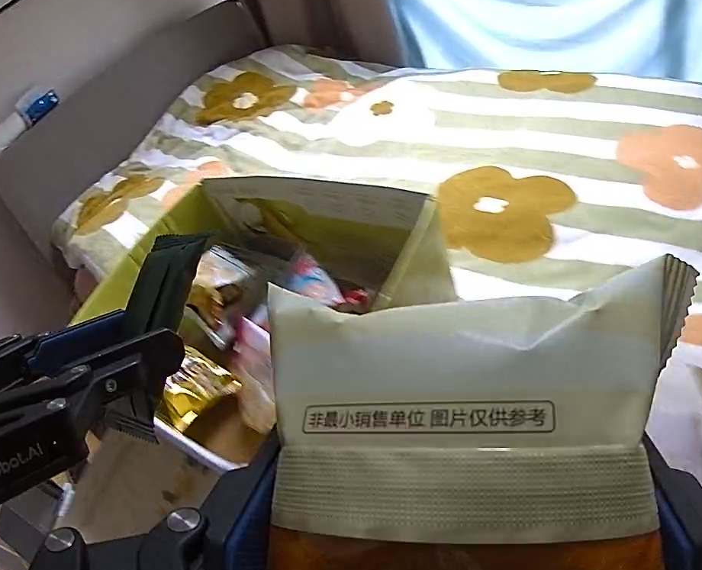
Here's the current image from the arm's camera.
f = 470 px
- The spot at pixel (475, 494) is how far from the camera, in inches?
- 2.9 in
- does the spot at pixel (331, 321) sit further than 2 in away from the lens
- Yes
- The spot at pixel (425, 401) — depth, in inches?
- 3.3 in
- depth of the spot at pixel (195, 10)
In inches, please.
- 56.5 in
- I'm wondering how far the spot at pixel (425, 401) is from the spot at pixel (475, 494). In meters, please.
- 0.020 m
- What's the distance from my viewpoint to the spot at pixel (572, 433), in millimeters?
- 74 mm
